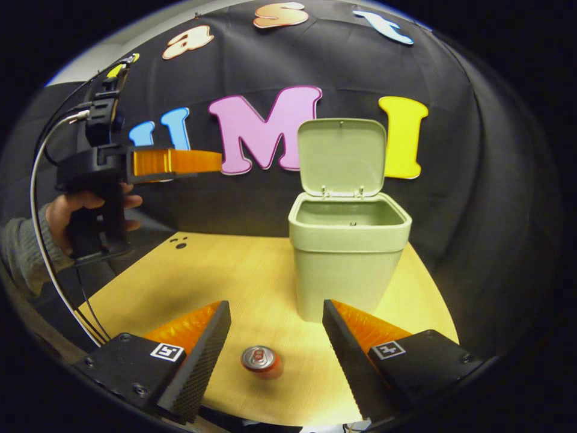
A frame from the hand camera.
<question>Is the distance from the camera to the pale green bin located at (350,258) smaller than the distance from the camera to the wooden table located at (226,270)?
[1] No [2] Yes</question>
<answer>[2] Yes</answer>
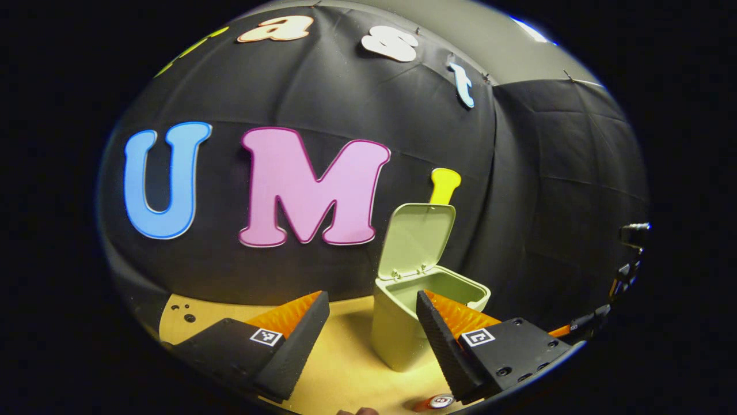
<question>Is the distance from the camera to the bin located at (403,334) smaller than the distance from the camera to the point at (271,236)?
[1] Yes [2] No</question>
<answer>[1] Yes</answer>
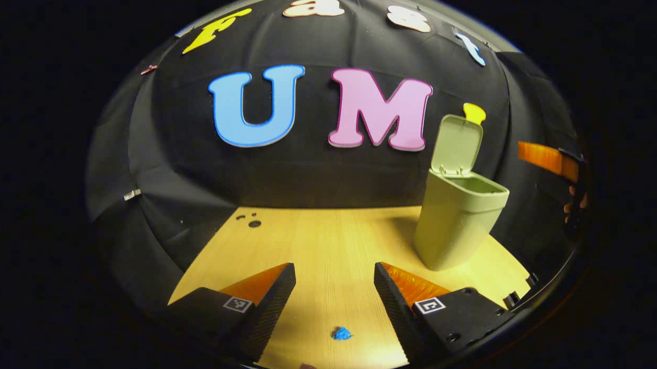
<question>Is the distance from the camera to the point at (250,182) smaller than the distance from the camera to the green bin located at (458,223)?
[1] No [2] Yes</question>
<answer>[1] No</answer>
